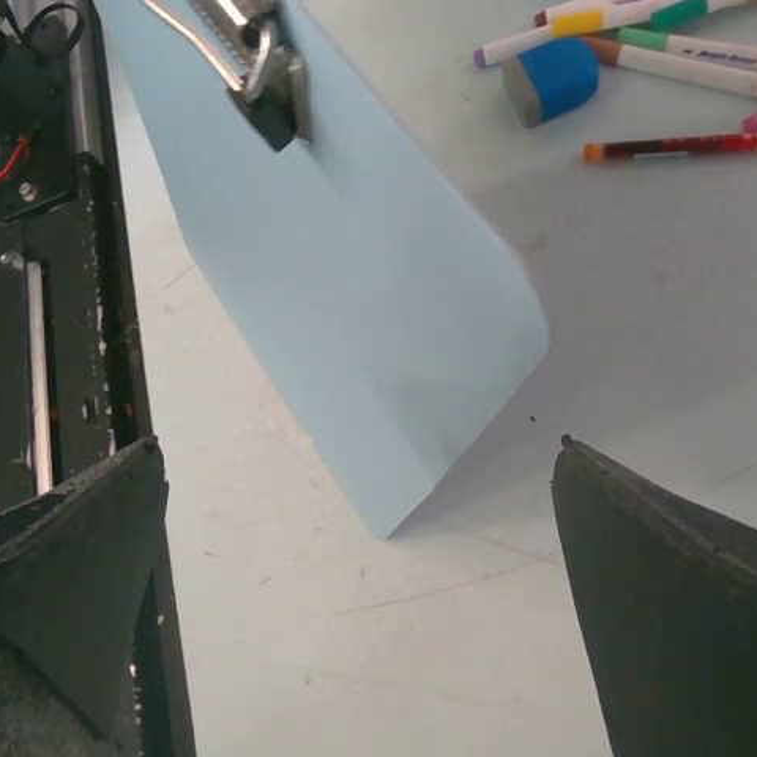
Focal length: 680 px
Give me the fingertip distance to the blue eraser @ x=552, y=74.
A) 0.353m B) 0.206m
A) 0.353m
